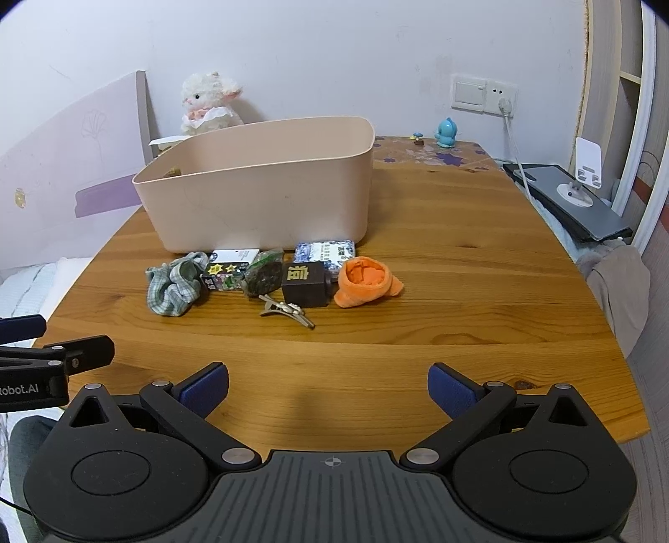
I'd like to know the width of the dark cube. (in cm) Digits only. 4.1
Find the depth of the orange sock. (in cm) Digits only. 29.1
